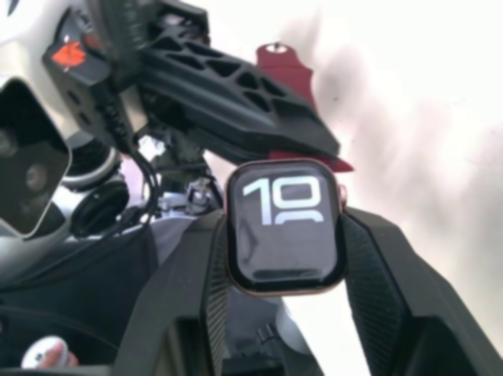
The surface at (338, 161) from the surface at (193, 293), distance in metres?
0.073

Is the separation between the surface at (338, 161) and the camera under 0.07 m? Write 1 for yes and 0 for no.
0

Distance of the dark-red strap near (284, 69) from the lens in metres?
0.130

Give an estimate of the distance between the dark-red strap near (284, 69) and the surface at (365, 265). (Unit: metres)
0.087

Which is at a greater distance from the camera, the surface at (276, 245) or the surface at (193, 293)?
surface at (276, 245)

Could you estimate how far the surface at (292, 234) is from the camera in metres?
0.095

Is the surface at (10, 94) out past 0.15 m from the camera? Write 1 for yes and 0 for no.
0

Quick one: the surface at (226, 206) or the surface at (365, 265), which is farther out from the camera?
surface at (226, 206)

